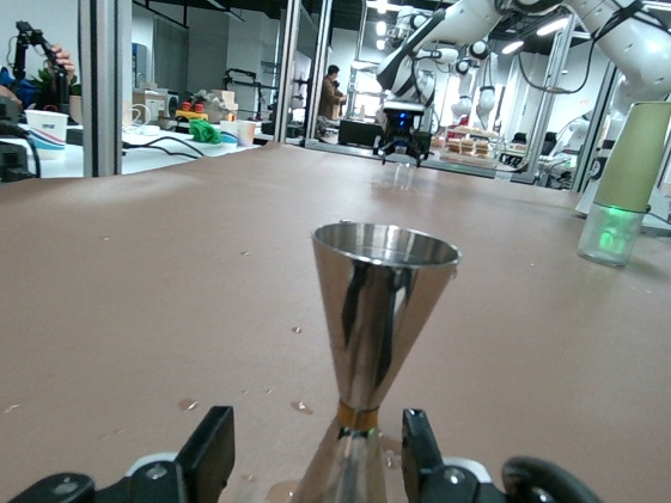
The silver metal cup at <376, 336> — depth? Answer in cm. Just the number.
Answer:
14.2
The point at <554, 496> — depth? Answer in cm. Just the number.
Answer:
9.9
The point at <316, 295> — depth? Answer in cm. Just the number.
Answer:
41.0
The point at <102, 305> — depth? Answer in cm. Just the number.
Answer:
33.5
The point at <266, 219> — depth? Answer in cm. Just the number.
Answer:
64.4
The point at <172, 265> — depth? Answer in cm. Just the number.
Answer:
43.0
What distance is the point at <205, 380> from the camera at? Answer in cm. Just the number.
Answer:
26.3
